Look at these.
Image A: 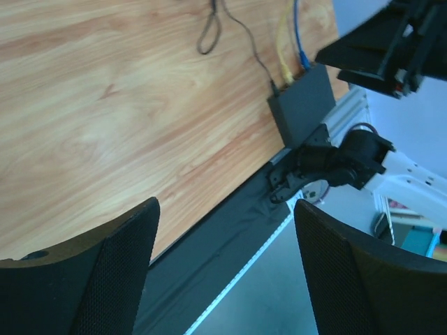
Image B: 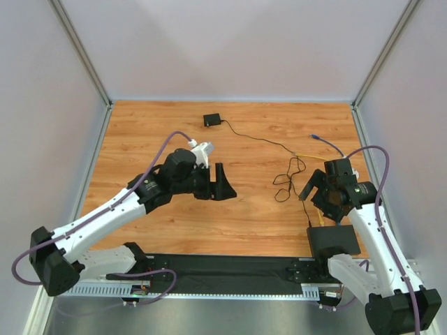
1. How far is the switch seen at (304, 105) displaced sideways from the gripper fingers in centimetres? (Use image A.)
Right by 13.6 cm
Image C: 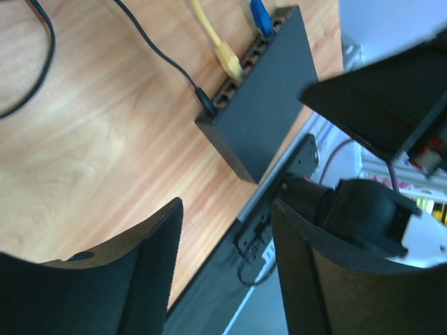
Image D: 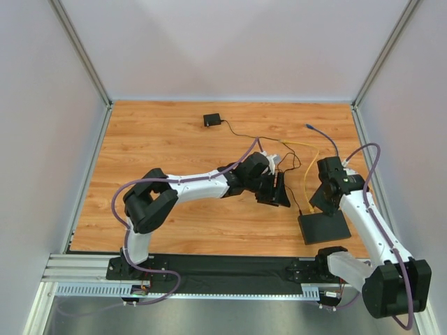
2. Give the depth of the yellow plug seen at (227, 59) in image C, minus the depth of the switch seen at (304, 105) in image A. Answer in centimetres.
-26.2 cm
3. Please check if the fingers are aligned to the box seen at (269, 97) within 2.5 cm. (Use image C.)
No
